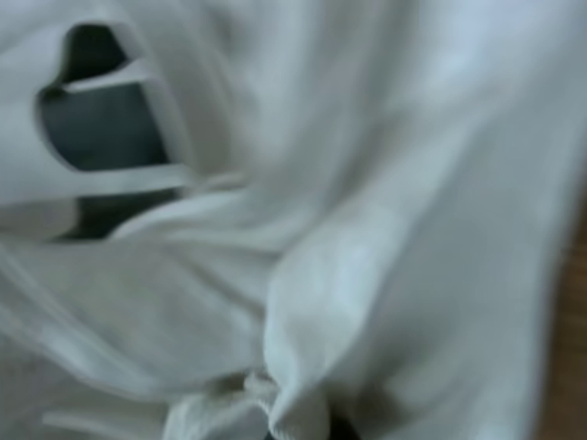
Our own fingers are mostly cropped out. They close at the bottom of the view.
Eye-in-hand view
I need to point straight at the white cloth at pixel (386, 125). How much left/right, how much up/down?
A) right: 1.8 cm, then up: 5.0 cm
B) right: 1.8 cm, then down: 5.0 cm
A) right: 1.8 cm, then up: 5.0 cm
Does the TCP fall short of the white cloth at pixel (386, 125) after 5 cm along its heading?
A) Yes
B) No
A) Yes
